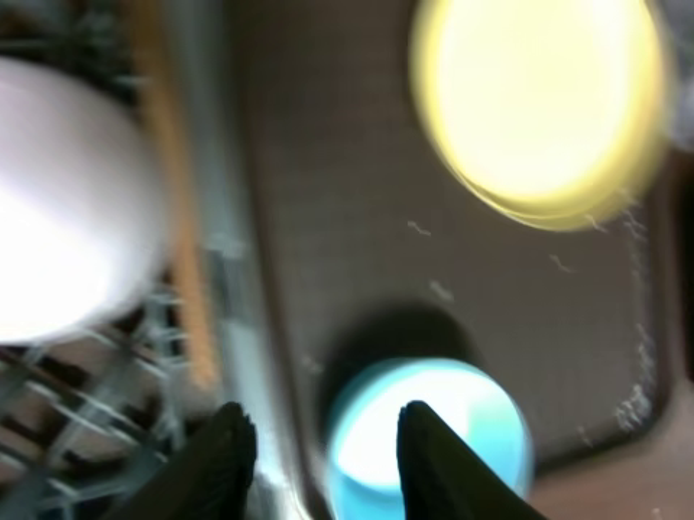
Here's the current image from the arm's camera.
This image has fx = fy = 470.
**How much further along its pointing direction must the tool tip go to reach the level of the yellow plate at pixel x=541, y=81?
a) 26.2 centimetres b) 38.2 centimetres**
a) 26.2 centimetres

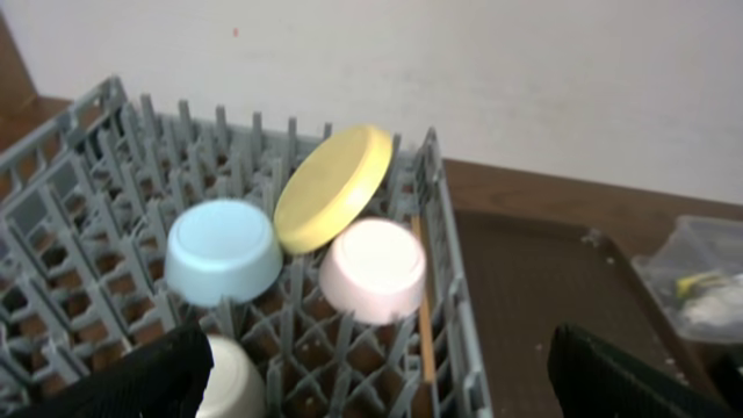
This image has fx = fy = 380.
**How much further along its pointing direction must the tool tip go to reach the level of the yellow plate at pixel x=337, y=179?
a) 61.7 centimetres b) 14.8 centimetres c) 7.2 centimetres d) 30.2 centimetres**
d) 30.2 centimetres

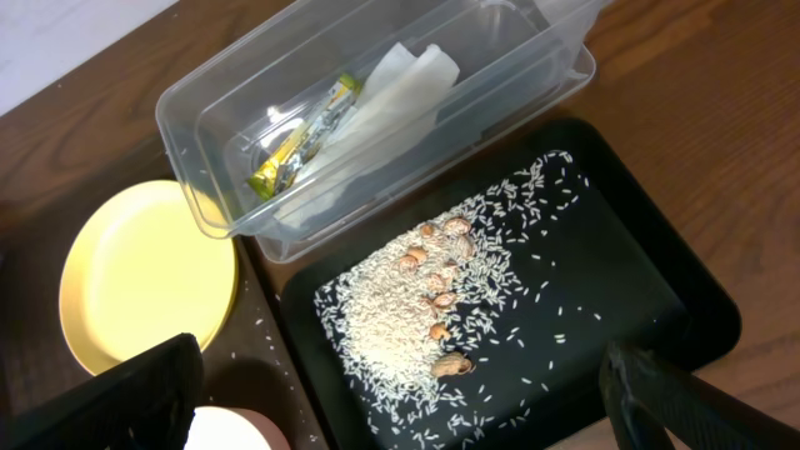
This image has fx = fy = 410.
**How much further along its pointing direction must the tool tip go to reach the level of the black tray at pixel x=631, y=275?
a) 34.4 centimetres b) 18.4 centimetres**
b) 18.4 centimetres

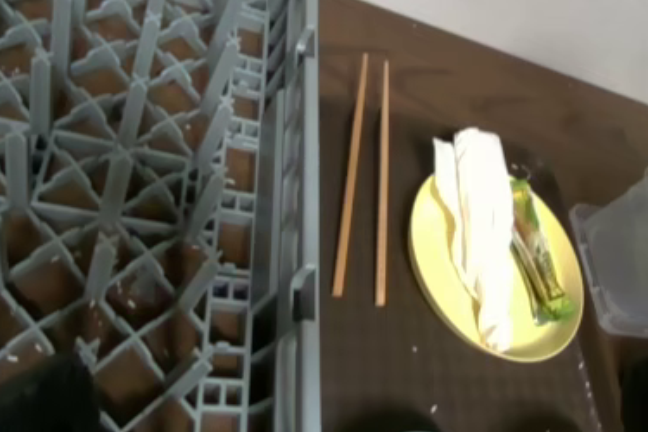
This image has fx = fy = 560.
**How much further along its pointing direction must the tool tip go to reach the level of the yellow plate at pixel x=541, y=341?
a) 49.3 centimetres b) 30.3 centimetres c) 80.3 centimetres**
b) 30.3 centimetres

